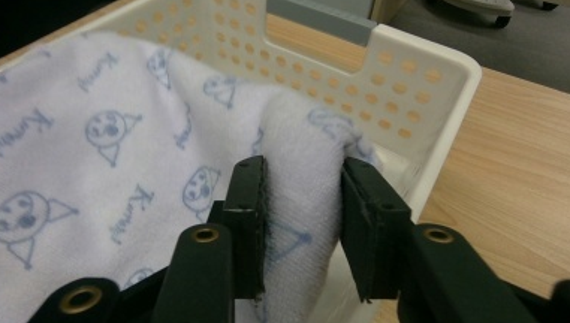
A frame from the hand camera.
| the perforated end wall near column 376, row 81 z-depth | 215 mm. |
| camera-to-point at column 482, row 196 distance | 224 mm. |
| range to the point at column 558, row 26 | 1490 mm. |
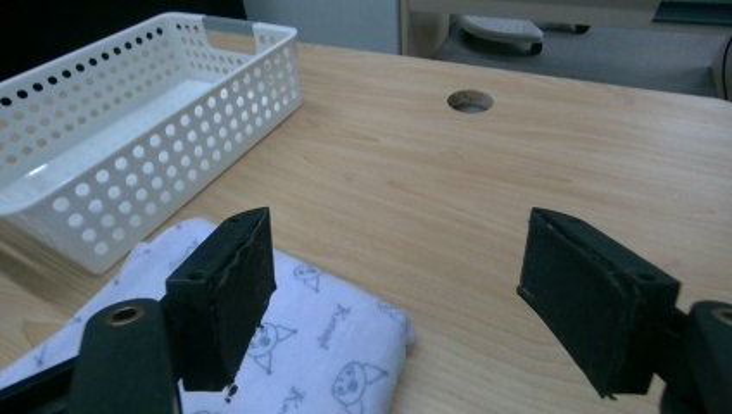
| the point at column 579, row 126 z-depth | 363 mm. |
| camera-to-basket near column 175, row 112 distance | 284 mm. |
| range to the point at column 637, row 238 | 265 mm. |
